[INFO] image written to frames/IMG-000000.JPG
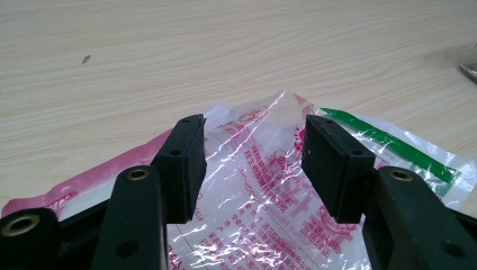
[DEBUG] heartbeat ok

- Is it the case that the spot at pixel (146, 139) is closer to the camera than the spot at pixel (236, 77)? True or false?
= true
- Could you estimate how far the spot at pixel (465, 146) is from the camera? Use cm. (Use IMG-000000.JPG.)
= 22
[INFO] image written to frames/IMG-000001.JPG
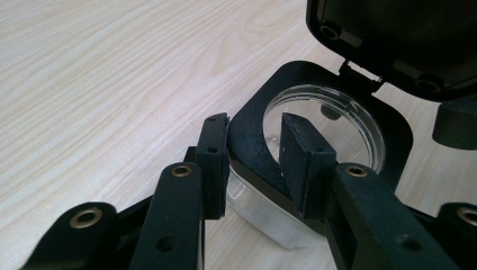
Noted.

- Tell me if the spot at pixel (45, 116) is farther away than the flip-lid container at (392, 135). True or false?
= true
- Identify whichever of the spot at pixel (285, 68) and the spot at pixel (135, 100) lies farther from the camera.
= spot at pixel (135, 100)
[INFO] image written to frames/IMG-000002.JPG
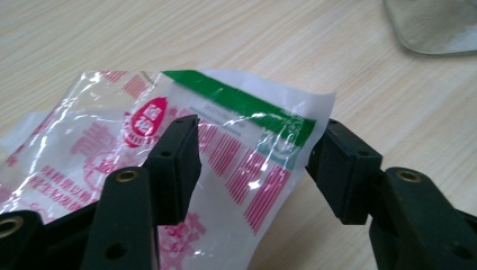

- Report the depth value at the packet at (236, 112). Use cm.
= 11
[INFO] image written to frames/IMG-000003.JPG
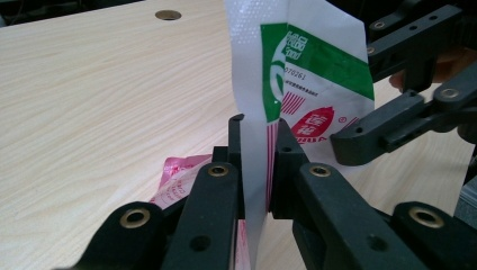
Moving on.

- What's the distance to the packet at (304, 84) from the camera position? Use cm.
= 10
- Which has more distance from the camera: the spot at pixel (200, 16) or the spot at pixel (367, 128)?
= spot at pixel (200, 16)
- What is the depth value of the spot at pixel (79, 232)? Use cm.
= 19
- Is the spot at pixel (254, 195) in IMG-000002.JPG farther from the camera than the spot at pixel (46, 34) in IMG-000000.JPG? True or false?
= false
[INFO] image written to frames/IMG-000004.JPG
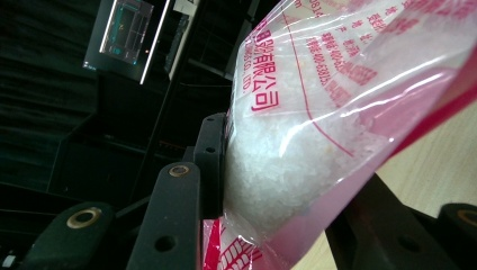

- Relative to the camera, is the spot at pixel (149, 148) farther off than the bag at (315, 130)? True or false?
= true
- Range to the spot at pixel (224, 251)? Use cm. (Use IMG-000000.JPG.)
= 14
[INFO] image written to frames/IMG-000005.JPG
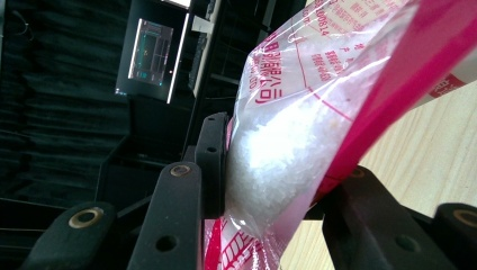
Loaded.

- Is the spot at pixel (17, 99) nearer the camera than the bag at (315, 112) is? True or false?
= false
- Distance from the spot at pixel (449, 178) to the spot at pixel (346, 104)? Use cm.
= 19
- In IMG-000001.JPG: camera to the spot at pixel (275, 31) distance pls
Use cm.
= 27
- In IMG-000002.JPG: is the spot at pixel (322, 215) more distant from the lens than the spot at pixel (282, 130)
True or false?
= true
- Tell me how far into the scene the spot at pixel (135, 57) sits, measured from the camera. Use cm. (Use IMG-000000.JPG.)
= 26
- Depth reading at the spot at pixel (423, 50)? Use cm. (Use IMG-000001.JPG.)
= 11
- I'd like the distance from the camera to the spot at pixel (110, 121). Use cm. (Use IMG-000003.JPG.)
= 27
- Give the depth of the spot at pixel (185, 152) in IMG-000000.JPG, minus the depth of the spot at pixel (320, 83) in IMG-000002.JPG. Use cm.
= -8
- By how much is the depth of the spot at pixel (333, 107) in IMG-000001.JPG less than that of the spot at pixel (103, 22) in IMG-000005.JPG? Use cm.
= 188
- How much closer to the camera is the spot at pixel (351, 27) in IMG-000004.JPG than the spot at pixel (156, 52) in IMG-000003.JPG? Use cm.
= 29
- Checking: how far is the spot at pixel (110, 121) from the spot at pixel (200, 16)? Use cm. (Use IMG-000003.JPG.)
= 31
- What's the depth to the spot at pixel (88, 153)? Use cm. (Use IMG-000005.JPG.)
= 229
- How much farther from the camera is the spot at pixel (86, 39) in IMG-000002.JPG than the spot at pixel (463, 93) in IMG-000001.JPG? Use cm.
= 10
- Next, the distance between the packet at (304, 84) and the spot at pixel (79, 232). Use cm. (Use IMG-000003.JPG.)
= 20
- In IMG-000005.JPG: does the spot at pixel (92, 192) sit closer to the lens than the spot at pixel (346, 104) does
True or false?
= false
